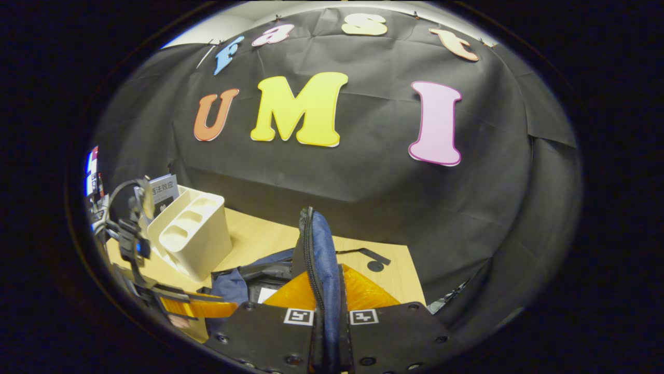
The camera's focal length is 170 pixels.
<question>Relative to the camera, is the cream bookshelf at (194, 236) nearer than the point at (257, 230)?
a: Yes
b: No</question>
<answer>a: Yes</answer>
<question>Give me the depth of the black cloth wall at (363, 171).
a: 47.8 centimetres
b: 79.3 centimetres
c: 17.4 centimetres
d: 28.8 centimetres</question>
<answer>a: 47.8 centimetres</answer>
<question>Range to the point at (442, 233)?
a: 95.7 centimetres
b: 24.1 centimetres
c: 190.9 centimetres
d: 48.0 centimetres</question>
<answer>d: 48.0 centimetres</answer>
